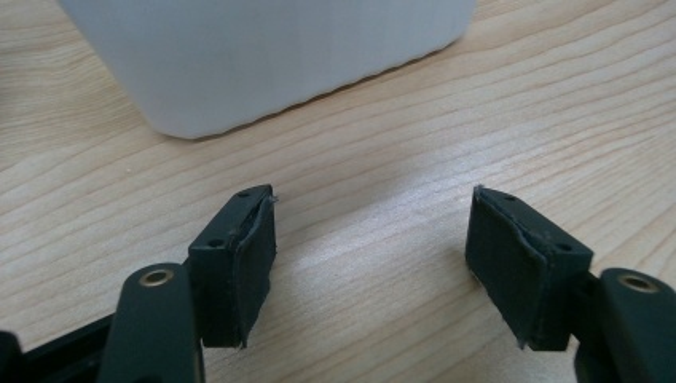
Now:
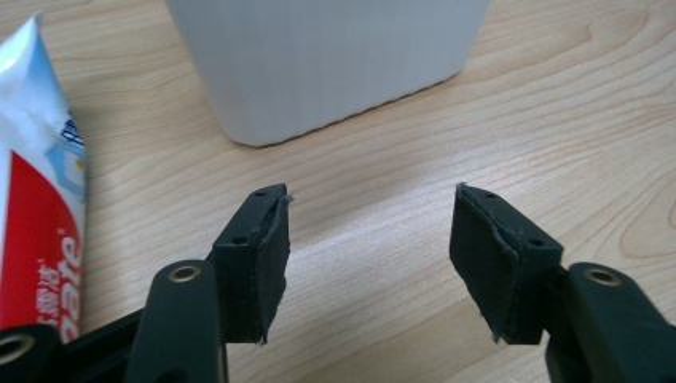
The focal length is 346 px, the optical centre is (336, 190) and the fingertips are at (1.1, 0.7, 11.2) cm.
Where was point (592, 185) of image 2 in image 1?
[642, 184]
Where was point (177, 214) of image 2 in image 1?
[74, 235]
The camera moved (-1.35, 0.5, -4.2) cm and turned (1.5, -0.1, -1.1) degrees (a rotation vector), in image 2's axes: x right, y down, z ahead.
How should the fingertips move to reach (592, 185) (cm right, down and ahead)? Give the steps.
In image 1: (642, 184)
Lens distortion: small
Without the rotation = (642, 184) rotated by (-1.5, 0.1, 1.1) degrees = (643, 199)
Shift in x = 643 - 592 = 51 px
Pixels from centre = 643 - 336 = 307 px
Depth = (focal length * move right - pixels from centre * move ahead) / shift = (346 * (-1.35) - 307 * (-4.2)) / 51 = (-467.1 - (-1289.4)) / 51 = 822.3 / 51 = 16.1 cm
Right of the camera = (x - centre x) * depth / focal length = (592 - 336) * 16.1 / 346 = 11.9 cm
Down from the camera = (y - centre y) * depth / focal length = (185 - 190) * 16.1 / 346 = -0.2 cm
Offset = (right, down, depth) - fingertips = (11.9, -0.2, 16.1) - (1.1, 0.7, 11.2) = (10.8, -0.9, 4.9) cm
Between the fingers? no
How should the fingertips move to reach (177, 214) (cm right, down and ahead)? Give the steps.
In image 1: (74, 235)
Lens distortion: small
Without the rotation = (74, 235) rotated by (-1.5, 0.1, 1.1) degrees = (73, 239)
Shift in x = 73 - 177 = -104 px
Pixels from centre = 73 - 336 = -263 px
Depth = (focal length * move right - pixels from centre * move ahead) / shift = (346 * (-1.35) - (-263) * (-4.2)) / (-104) = (-467.1 - 1104.6) / (-104) = -1571.7 / (-104) = 15.1 cm
Right of the camera = (x - centre x) * depth / focal length = (177 - 336) * 15.1 / 346 = -6.9 cm
Down from the camera = (y - centre y) * depth / focal length = (214 - 190) * 15.1 / 346 = 1.0 cm
Offset = (right, down, depth) - fingertips = (-6.9, 1.0, 15.1) - (1.1, 0.7, 11.2) = (-8.0, 0.3, 3.9) cm
Between the fingers? no
